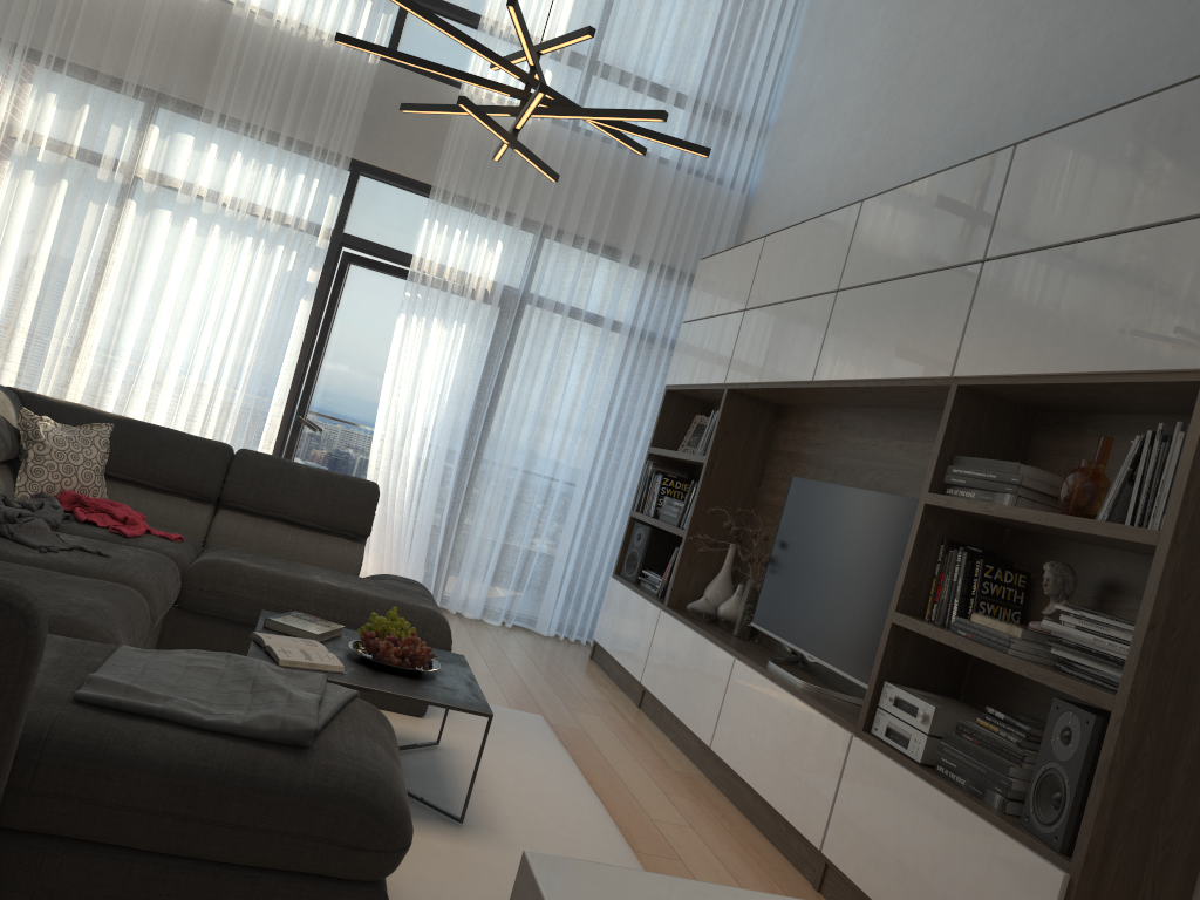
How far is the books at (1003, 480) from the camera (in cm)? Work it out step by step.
Opposite edges: (946, 474), (1060, 490)
Real size ≈ 35.3 cm
Size in the image = sqrt((1060 - 946)^2 + (490 - 474)^2) = 115 px
Focal length ≈ 1040 px
Depth = focal length * real size / size in the image = 1040 * 35.3 / 115 = 319.2 cm
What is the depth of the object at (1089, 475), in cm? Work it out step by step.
Opposite edges: (1108, 436), (1073, 515)
Real size ≈ 24.7 cm
Size in the image = sqrt((1108 - 1073)^2 + (515 - 436)^2) = 86 px
Depth = focal length * real size / size in the image = 1040 * 24.7 / 86 = 298.7 cm
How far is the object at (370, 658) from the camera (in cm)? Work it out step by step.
Opposite edges: (349, 648), (441, 666)
Real size ≈ 29.2 cm
Size in the image = sqrt((441 - 349)^2 + (666 - 648)^2) = 94 px
Depth = focal length * real size / size in the image = 1040 * 29.2 / 94 = 323.1 cm
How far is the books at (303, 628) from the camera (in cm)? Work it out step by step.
Opposite edges: (266, 617), (341, 634)
Real size ≈ 24.7 cm
Size in the image = sqrt((341 - 266)^2 + (634 - 617)^2) = 77 px
Depth = focal length * real size / size in the image = 1040 * 24.7 / 77 = 333.6 cm
